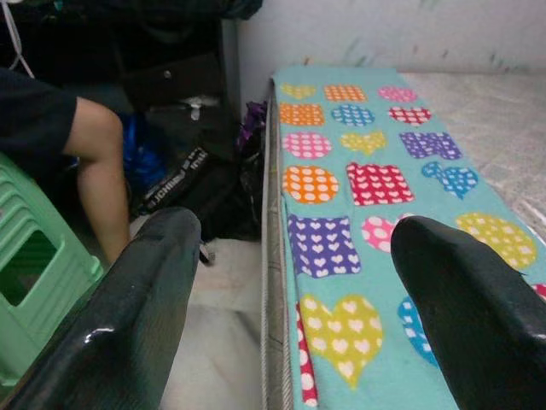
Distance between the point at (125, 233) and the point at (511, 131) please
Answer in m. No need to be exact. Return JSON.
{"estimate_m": 1.12}
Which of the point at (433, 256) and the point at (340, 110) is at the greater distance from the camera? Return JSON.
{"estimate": "point at (340, 110)"}
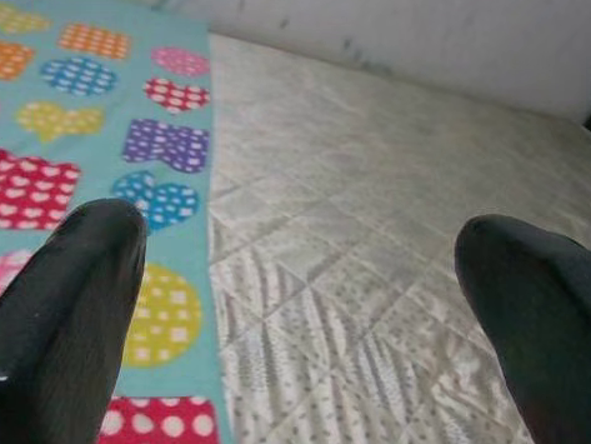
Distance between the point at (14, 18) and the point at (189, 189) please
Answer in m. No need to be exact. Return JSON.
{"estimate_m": 0.58}
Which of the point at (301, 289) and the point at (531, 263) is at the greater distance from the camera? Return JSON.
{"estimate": "point at (301, 289)"}
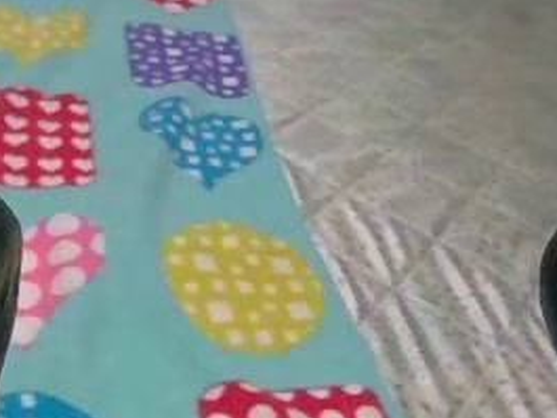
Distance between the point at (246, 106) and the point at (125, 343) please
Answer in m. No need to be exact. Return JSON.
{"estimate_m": 0.37}
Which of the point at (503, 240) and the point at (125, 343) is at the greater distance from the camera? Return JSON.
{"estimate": "point at (503, 240)"}
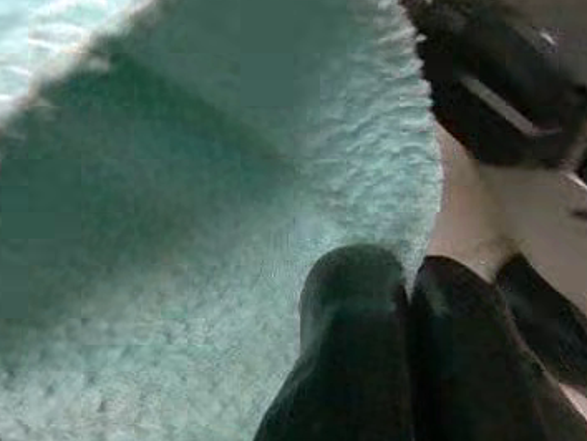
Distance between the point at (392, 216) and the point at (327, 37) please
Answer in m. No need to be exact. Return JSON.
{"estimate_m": 0.03}
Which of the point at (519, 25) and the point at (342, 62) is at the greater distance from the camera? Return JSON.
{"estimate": "point at (519, 25)"}
